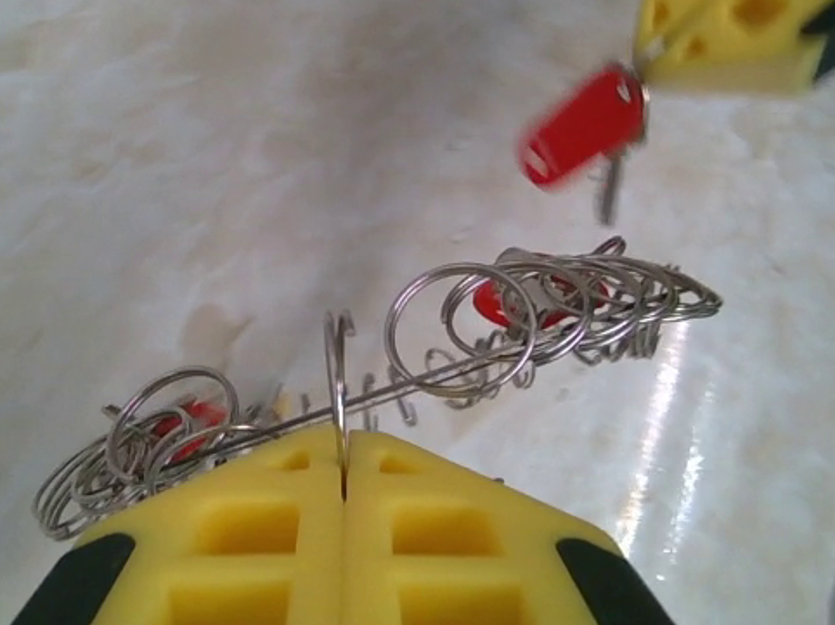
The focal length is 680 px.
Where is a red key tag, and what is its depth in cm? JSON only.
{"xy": [600, 120], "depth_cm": 18.6}
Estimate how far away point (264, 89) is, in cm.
36.2
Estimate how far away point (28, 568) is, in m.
0.27
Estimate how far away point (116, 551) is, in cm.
6.1
